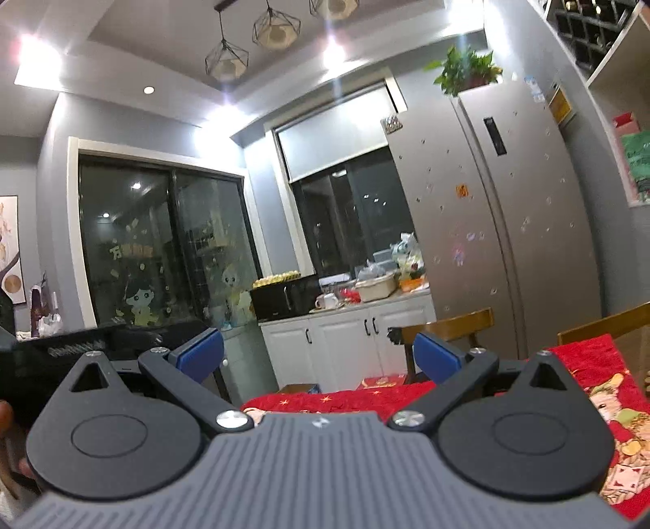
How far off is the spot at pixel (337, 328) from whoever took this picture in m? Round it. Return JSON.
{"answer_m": 2.1}
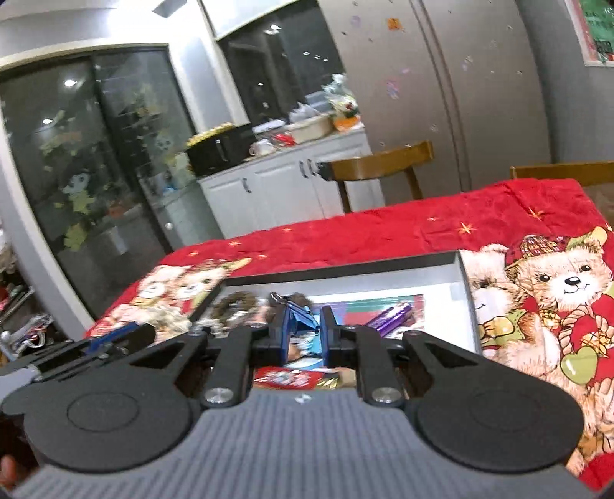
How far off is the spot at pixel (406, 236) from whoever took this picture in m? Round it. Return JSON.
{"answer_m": 0.4}
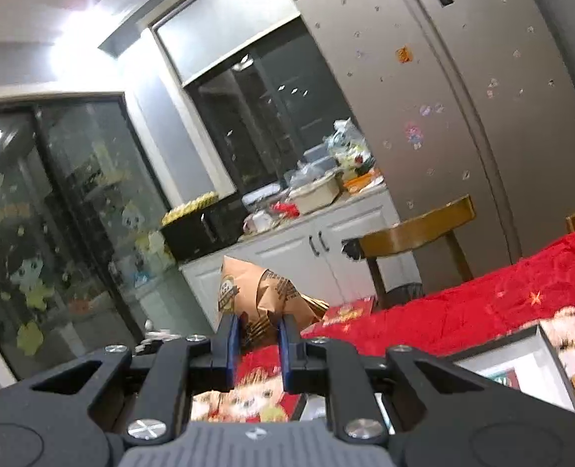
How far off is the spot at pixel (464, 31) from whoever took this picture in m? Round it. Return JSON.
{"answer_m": 1.1}
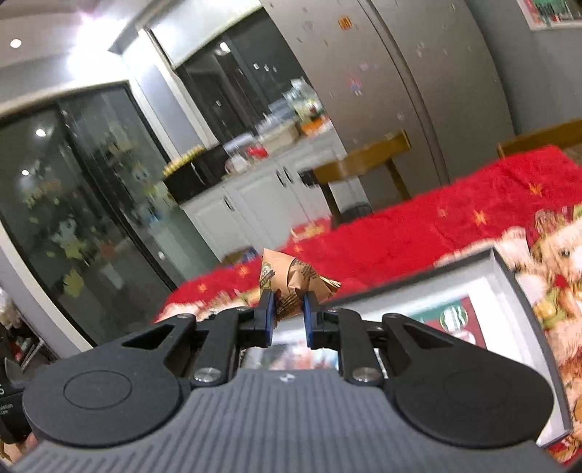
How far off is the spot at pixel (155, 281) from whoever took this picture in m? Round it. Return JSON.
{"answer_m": 1.8}
